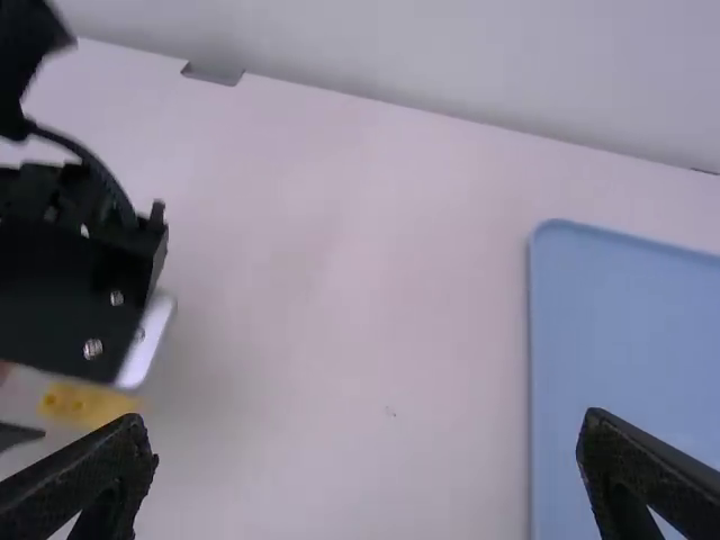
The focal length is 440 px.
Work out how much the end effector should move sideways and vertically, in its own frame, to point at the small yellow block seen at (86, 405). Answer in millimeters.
left 164 mm and down 109 mm
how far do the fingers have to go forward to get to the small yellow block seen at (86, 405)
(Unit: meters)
0.128 m
